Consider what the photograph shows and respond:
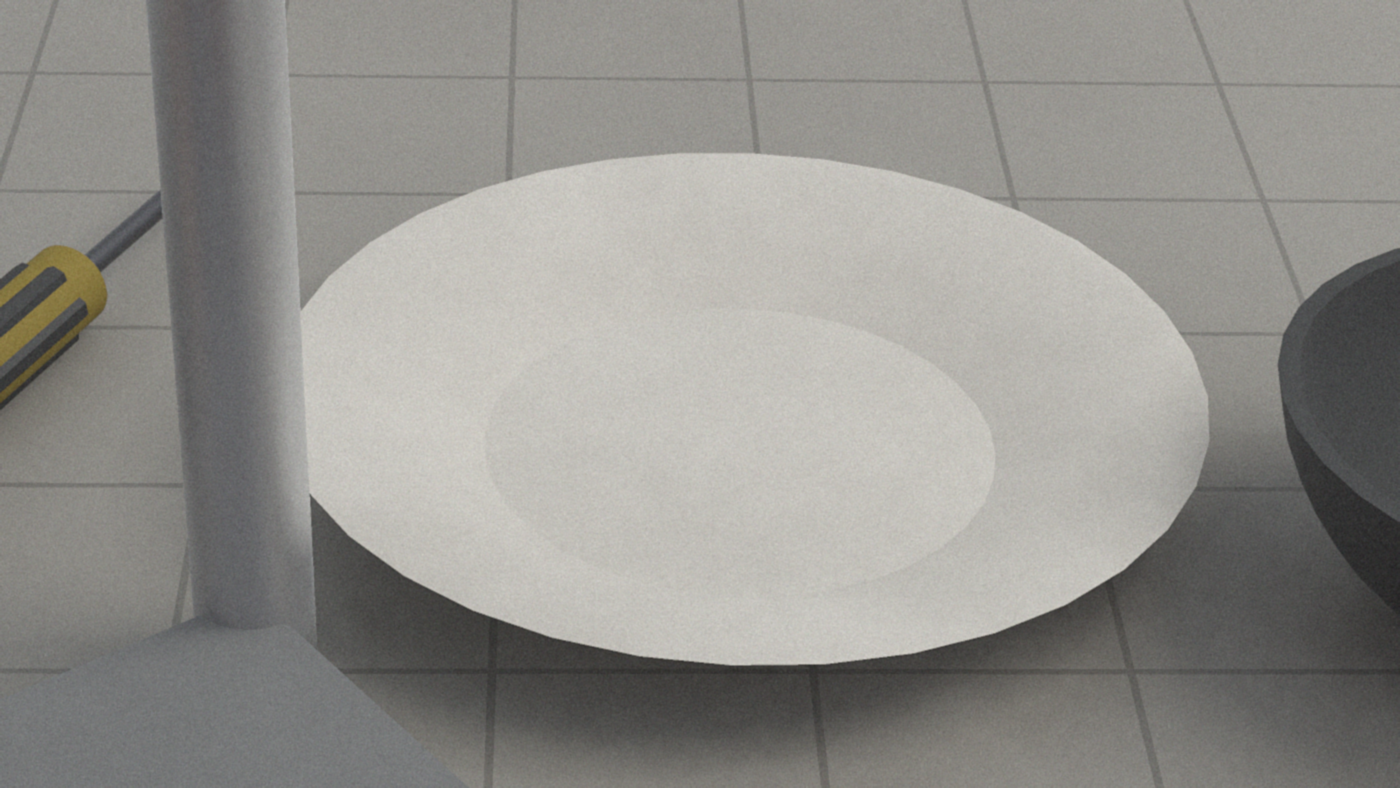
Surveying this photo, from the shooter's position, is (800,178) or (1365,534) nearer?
(1365,534)

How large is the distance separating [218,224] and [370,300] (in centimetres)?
10.3

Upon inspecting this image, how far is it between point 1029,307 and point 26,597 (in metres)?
0.166

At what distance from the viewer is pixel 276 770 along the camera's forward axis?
0.392m

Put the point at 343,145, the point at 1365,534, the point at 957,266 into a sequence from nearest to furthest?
1. the point at 1365,534
2. the point at 957,266
3. the point at 343,145

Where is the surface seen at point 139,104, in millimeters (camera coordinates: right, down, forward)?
(-105, -54, 568)

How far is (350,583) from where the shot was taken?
1.460 ft

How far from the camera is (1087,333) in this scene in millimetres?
485

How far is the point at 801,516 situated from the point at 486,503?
47 mm

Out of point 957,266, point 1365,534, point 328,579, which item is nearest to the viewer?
point 1365,534

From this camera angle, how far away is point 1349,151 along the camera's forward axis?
0.566m

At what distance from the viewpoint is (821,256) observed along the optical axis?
1.670ft

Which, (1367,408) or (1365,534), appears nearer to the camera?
(1365,534)

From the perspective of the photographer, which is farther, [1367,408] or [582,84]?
[582,84]

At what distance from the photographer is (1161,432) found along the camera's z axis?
1.503ft

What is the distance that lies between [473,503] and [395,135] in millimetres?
130

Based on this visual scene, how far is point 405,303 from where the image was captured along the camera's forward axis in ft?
1.595

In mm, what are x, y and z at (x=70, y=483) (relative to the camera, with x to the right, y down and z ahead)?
(-96, 14, 464)

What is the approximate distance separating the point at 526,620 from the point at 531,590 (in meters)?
0.011

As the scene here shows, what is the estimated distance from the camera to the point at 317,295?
1.579 ft

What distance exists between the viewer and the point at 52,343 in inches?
19.00

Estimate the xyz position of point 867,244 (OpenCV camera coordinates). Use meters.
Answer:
(0.028, -0.025, 0.510)

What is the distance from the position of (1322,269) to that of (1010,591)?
13.4cm
